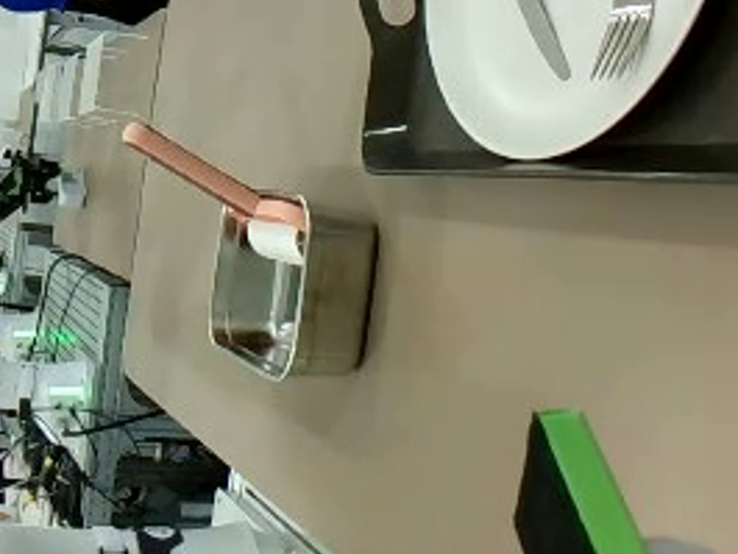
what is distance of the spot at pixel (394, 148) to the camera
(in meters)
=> Around 0.648 meters.
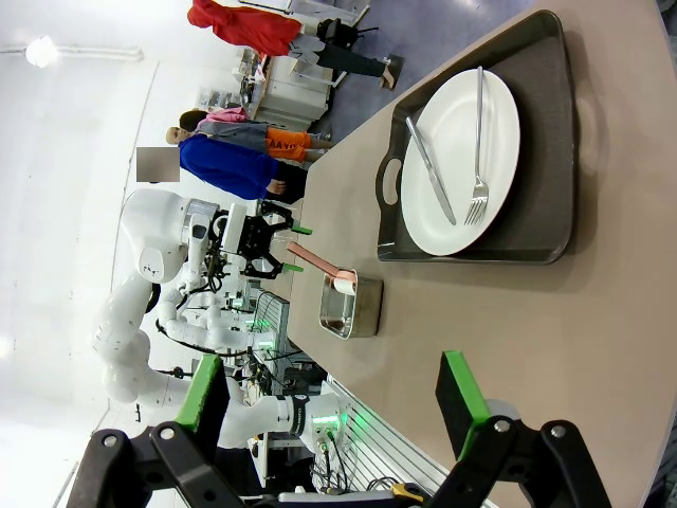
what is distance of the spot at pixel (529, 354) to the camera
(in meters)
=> Around 0.354 meters.
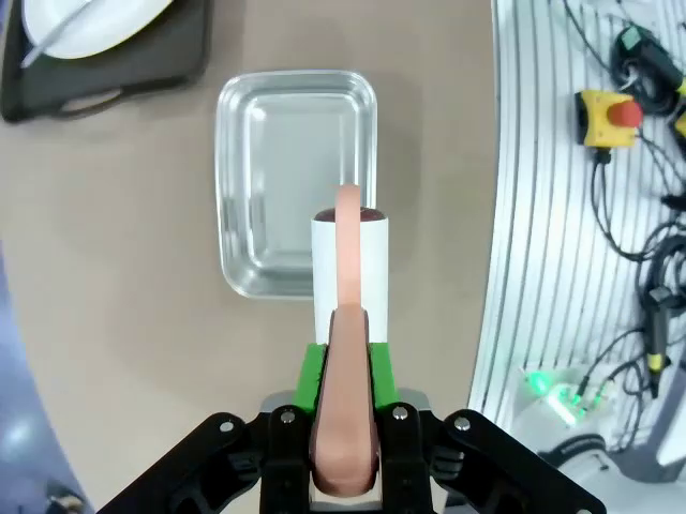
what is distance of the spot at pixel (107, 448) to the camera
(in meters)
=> Around 0.444 meters.
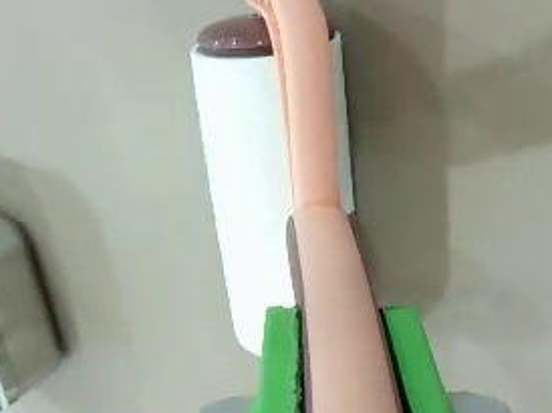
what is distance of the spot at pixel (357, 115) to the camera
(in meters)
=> Around 0.234 meters.
